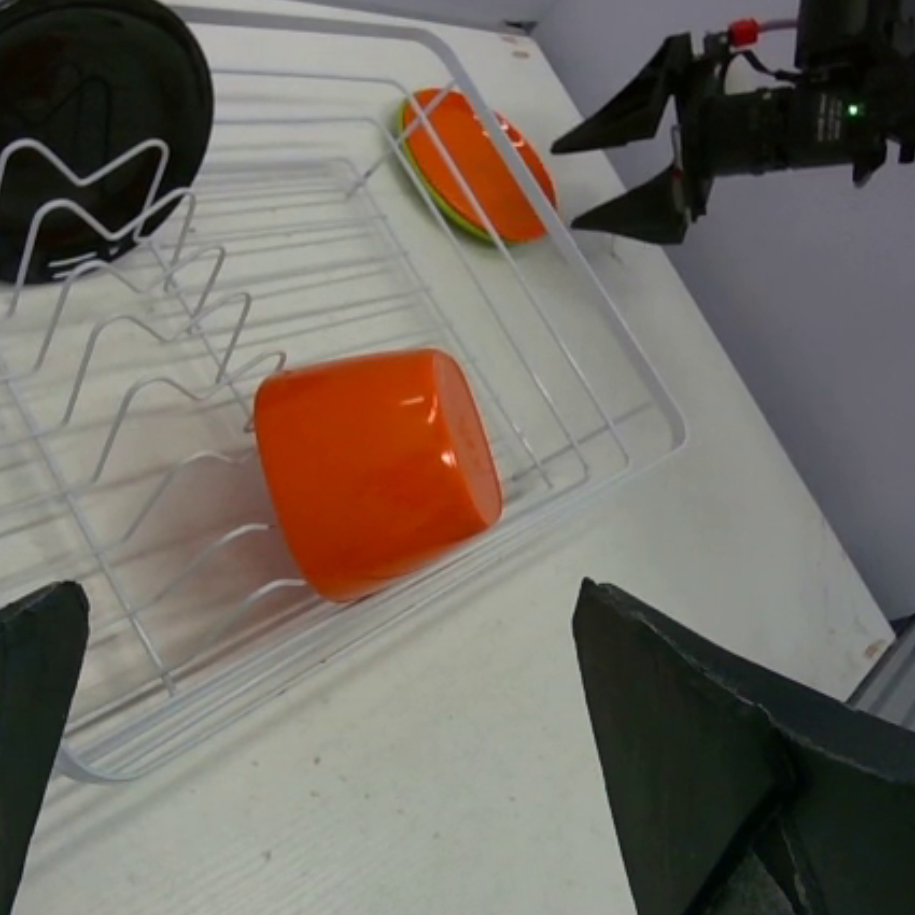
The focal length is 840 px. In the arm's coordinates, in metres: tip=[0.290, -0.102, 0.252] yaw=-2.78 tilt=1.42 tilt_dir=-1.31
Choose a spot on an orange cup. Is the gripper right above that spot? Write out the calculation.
Orange cup: at (375, 453)
Where the gripper would land: (17, 838)
Error right in the picture ~ 0.086 m
Error up in the picture ~ 0.137 m
Picture right, in the arm's axes = (cos(yaw), sin(yaw)) = (cos(-2.78), sin(-2.78)) = (-0.935, -0.354)
Picture up, in the arm's axes = (-sin(yaw), cos(yaw)) = (0.354, -0.935)
Move = error right * picture right + error up * picture up = 0.086 * (-0.935, -0.354) + 0.137 * (0.354, -0.935) = (-0.032, -0.159) m
Target = tip + move = (0.290, -0.102) + (-0.032, -0.159) = (0.258, -0.261) m
Length of the move = sqrt((-0.032)**2 + (-0.159)**2) = 0.162 m
Lined up (within 0.02 m)? 0.162 >= 0.02, so no
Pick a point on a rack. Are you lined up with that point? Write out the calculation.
Rack: at (59, 427)
Where the gripper would land: (17, 838)
Error right in the picture ~ -0.020 m, after correcting for the viewing angle (in raw pixels, the point is right of the landing spot)
Error up in the picture ~ 0.183 m
Picture right, in the arm's axes = (cos(yaw), sin(yaw)) = (cos(-2.78), sin(-2.78)) = (-0.935, -0.354)
Picture up, in the arm's axes = (-sin(yaw), cos(yaw)) = (0.354, -0.935)
Move = error right * picture right + error up * picture up = -0.020 * (-0.935, -0.354) + 0.183 * (0.354, -0.935) = (0.083, -0.164) m
Target = tip + move = (0.290, -0.102) + (0.083, -0.164) = (0.373, -0.266) m
Length of the move = sqrt(0.083**2 + (-0.164)**2) = 0.184 m
Lined up (within 0.02 m)? 0.184 >= 0.02, so no
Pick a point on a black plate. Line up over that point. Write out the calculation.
Black plate: at (87, 69)
Where the gripper would land: (17, 838)
Error right in the picture ~ -0.057 m, after correcting for the viewing angle (in raw pixels, the point is right of the landing spot)
Error up in the picture ~ 0.286 m
Picture right, in the arm's axes = (cos(yaw), sin(yaw)) = (cos(-2.78), sin(-2.78)) = (-0.935, -0.354)
Picture up, in the arm's axes = (-sin(yaw), cos(yaw)) = (0.354, -0.935)
Move = error right * picture right + error up * picture up = -0.057 * (-0.935, -0.354) + 0.286 * (0.354, -0.935) = (0.155, -0.247) m
Target = tip + move = (0.290, -0.102) + (0.155, -0.247) = (0.445, -0.349) m
Length of the move = sqrt(0.155**2 + (-0.247)**2) = 0.292 m
Lined up to begin with (within 0.02 m)? 0.292 >= 0.02, so no
